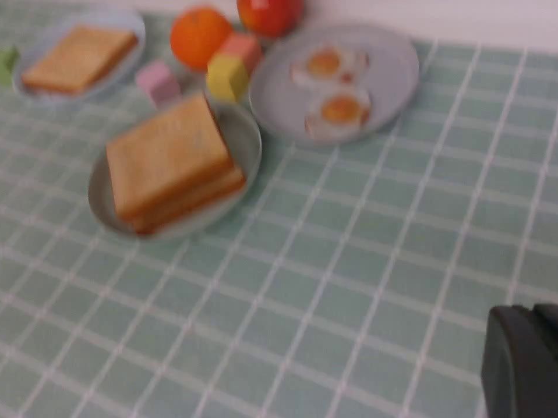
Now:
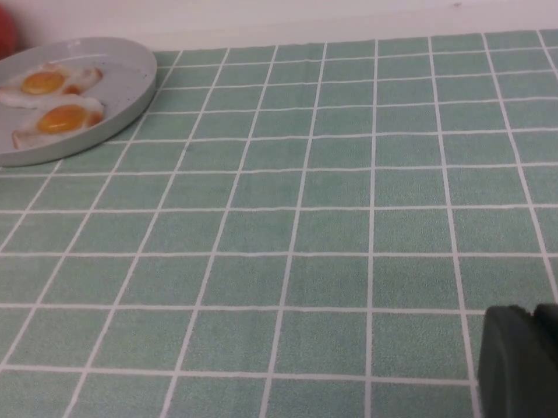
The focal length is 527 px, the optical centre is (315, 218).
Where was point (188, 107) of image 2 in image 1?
[439, 110]
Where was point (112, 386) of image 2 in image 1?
[377, 350]
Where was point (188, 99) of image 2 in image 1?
[439, 100]
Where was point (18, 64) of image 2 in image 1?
[303, 41]
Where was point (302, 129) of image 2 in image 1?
[538, 156]
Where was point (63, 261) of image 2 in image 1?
[342, 242]
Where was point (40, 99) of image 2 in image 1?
[322, 83]
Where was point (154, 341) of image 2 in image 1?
[405, 325]
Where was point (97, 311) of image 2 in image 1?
[366, 290]
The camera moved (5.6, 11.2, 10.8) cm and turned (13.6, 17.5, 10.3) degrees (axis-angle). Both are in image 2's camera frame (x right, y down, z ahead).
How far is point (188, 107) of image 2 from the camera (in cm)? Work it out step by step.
Same point in image 1: (439, 110)
Lens distortion: small
With the camera's turn undone = (439, 110) rotated by (-13.6, -17.5, -10.3) degrees = (266, 232)
Shift in y = 232 - 107 = 125 px
Pixels from centre = 232 - 218 = 14 px
Depth = (focal length × move down - pixels from centre × move ahead) / shift = (527 × 11.2 - 14 × 10.8) / 125 = (5902.4 - 151.2) / 125 = 5751.2 / 125 = 46.0 cm
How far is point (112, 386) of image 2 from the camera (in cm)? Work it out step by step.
Same point in image 1: (377, 350)
Lens distortion: small
With the camera's turn undone = (377, 350) rotated by (-13.6, -17.5, -10.3) degrees = (250, 495)
Shift in x = 250 - 112 = 138 px
Pixels from centre = 250 - 315 = -65 px
Depth = (focal length × move right - pixels from centre × move ahead) / shift = (527 × 5.6 - (-65) × 10.8) / 138 = (2951.2 - (-702)) / 138 = 3653.2 / 138 = 26.5 cm
